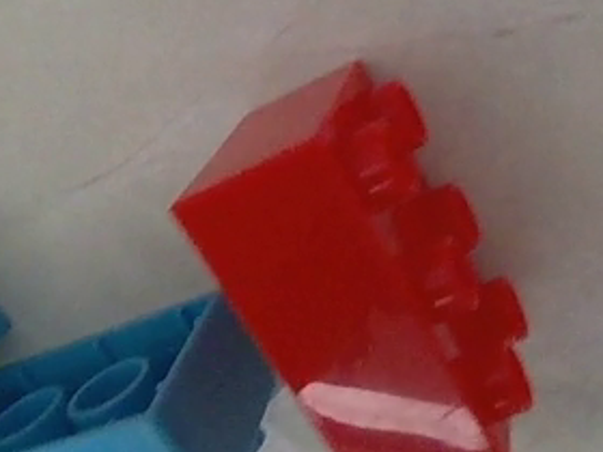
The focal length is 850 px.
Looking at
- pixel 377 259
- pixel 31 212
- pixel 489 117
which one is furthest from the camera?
pixel 31 212

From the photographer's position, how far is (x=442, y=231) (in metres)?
0.101

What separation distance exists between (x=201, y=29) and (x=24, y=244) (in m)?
0.047

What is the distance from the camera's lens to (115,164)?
0.128 metres

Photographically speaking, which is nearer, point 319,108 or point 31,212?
point 319,108

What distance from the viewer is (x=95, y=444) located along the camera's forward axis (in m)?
0.111

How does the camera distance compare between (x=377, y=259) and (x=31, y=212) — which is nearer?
(x=377, y=259)

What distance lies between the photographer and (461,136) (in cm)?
11.5

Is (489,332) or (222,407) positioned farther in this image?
(222,407)

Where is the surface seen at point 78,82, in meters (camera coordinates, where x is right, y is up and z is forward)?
(-0.031, 0.020, 0.124)

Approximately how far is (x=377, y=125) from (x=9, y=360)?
0.288ft

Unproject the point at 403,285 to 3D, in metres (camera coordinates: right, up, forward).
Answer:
(0.011, -0.006, 0.091)

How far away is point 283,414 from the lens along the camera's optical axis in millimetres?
143

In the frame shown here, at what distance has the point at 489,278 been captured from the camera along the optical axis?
0.124 metres

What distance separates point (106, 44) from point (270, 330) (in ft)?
0.163

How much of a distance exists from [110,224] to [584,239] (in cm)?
7.1

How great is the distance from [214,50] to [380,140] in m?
0.037

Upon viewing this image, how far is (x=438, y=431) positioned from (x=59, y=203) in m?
0.069

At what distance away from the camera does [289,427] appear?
14.4 centimetres

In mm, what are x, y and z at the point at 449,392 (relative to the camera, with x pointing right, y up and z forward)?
(17, -19, 96)

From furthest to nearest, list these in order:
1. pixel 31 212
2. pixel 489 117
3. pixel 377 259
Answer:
1. pixel 31 212
2. pixel 489 117
3. pixel 377 259

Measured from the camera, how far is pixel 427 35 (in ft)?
0.361

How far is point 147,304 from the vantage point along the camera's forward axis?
0.139 m
